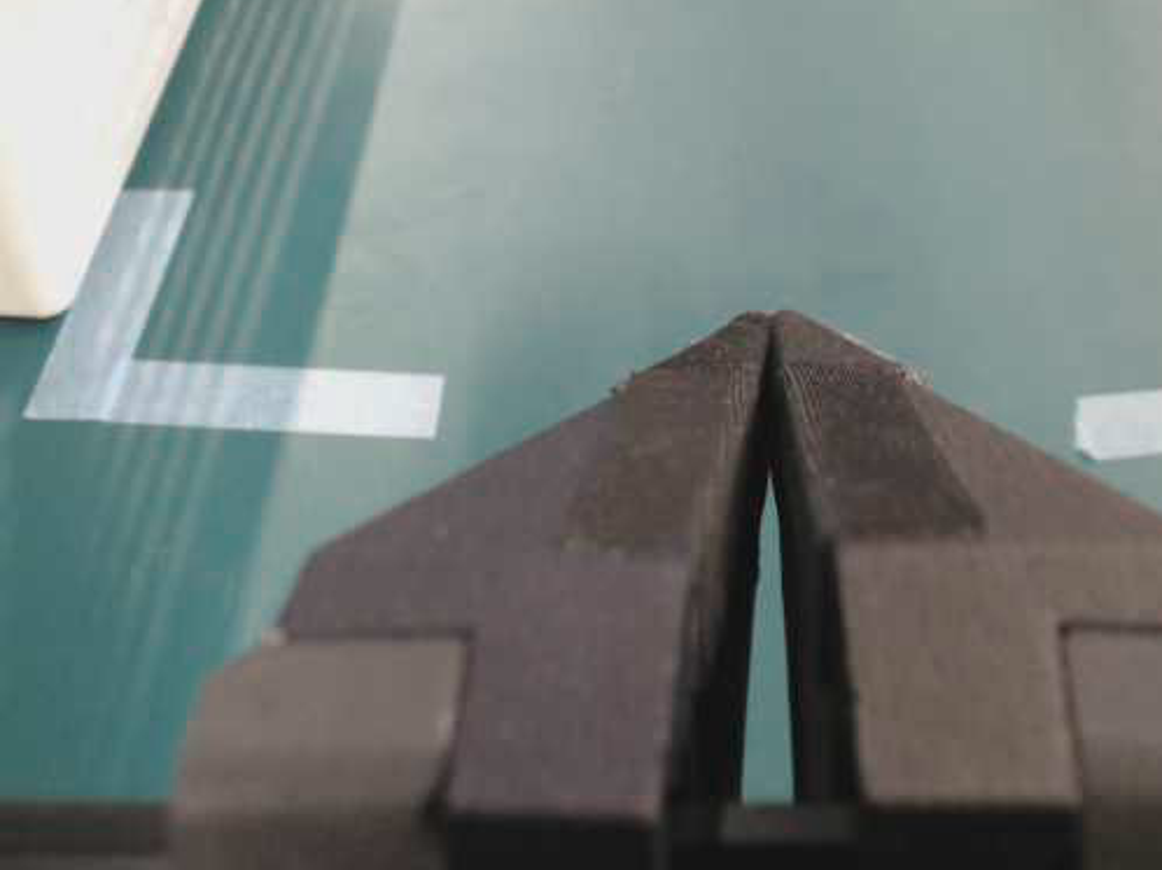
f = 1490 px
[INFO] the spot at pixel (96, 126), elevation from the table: 30 mm.
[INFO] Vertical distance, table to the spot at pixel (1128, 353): 0 mm.
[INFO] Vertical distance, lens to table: 256 mm.
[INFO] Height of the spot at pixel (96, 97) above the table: 36 mm.
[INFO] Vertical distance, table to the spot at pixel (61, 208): 28 mm.
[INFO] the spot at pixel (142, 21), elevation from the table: 31 mm.
